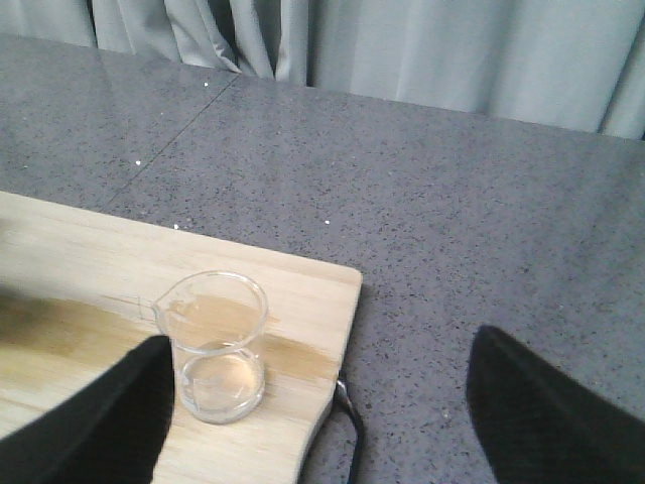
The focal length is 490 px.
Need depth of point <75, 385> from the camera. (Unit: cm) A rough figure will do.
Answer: 25
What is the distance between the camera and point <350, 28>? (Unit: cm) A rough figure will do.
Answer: 59
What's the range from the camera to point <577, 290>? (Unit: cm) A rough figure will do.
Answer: 36
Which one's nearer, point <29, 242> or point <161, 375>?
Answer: point <161, 375>
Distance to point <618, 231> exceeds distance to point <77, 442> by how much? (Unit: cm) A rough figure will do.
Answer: 35
